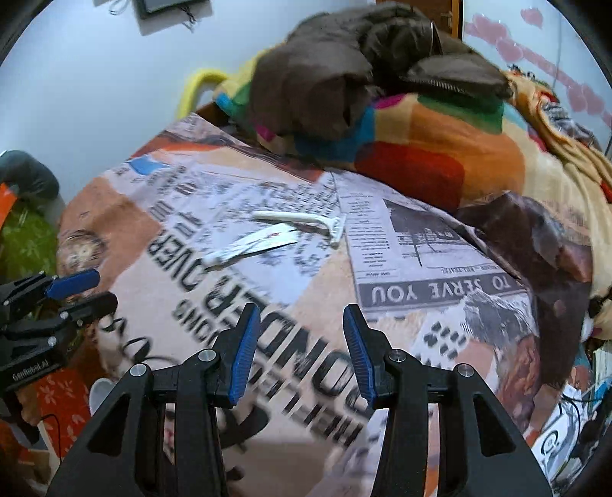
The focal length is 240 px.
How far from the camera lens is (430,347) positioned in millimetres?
167

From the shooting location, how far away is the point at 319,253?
0.233 m

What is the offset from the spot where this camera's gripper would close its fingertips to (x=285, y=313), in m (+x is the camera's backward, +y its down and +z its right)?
(-0.075, 0.017, -0.012)

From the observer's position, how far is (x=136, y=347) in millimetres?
199

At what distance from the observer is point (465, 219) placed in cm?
26.1

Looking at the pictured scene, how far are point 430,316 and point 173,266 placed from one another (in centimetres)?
27.9

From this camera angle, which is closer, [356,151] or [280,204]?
[280,204]

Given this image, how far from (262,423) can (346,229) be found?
203 mm

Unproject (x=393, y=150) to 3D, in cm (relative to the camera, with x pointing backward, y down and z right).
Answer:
(-30.2, -15.0, 13.9)

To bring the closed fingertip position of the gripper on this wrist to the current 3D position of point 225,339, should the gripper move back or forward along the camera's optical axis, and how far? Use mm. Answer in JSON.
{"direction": "back", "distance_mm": 41}

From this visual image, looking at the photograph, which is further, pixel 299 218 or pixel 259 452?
pixel 299 218

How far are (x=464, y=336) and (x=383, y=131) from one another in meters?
0.288

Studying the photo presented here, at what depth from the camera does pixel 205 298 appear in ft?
0.731

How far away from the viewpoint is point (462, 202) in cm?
25.8

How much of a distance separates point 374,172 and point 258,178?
0.574 feet

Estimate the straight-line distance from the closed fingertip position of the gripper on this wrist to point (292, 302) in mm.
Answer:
80

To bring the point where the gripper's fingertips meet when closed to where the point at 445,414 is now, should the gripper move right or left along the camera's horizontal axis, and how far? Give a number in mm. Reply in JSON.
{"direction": "right", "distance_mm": 49}

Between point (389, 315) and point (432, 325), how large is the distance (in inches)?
1.65

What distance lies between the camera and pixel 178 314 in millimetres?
217

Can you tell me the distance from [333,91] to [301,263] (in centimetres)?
20.4

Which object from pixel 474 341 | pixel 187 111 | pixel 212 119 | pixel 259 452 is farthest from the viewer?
pixel 187 111

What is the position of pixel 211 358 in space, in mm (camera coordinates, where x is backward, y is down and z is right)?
(-73, 37, -31)

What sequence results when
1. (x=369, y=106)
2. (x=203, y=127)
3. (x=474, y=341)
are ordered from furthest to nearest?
1. (x=203, y=127)
2. (x=369, y=106)
3. (x=474, y=341)

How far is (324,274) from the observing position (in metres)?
0.220

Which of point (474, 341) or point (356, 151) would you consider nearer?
point (474, 341)

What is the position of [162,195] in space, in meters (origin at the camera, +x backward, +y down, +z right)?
(-0.342, -0.096, -0.230)

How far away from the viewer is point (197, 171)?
1.191ft
